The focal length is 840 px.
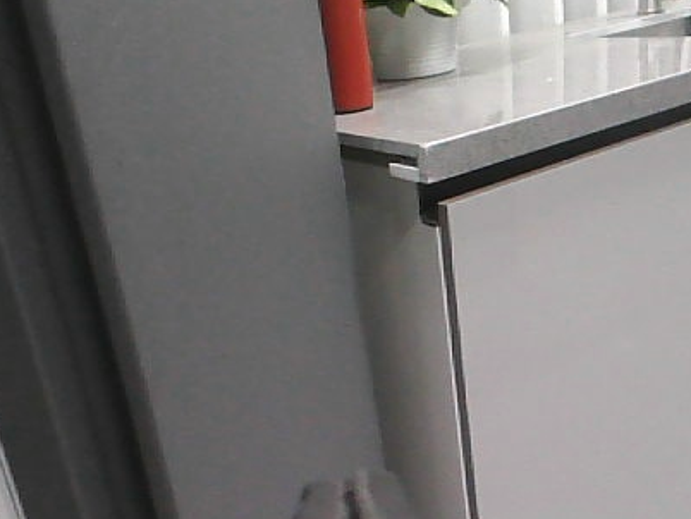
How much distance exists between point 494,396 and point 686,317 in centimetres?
40.0

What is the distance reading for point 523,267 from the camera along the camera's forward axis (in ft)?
3.390

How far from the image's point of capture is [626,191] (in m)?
1.118

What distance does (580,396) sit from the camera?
116.4 centimetres

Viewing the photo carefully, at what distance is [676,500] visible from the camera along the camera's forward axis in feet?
4.515

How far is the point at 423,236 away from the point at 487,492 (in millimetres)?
365

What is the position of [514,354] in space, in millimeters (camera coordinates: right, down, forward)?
(214, 120, 1065)

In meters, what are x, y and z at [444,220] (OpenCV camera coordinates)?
(0.110, -0.043, 0.948)

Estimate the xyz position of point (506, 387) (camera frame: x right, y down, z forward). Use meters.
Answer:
(0.204, 0.162, 1.068)

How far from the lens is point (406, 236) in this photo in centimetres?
98.9

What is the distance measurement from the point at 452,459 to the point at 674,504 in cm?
53.6

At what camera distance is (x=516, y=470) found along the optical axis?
3.678ft

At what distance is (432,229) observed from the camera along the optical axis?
3.137 ft

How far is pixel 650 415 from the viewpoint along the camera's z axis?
1.280 m

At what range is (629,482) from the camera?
1284 millimetres
